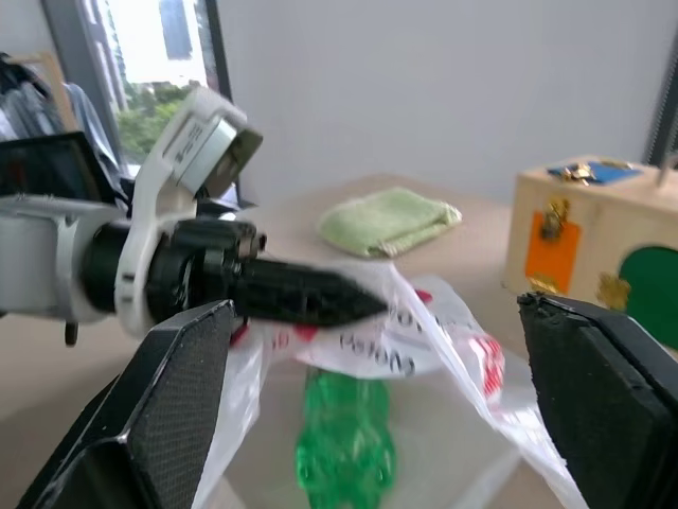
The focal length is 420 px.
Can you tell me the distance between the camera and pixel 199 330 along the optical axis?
0.267 ft

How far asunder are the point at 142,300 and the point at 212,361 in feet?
0.388

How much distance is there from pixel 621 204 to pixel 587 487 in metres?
0.293

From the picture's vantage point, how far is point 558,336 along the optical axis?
0.269ft

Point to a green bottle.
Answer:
[345,445]

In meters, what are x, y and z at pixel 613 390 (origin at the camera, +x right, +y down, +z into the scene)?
(0.044, 0.021, 0.065)

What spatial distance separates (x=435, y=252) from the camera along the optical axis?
494mm

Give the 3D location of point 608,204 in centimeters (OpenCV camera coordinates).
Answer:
(20.5, -3.8, 30.8)

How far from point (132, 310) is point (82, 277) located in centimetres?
3.6

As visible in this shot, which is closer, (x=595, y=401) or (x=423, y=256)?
(x=595, y=401)

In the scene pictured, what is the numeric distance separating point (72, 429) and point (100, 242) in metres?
0.167

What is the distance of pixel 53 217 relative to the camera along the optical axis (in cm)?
19.8

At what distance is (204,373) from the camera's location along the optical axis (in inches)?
3.25

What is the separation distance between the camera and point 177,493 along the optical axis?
0.068 m

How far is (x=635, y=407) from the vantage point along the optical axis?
0.198 feet

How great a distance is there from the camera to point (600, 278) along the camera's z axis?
0.329 meters

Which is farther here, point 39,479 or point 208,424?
point 208,424
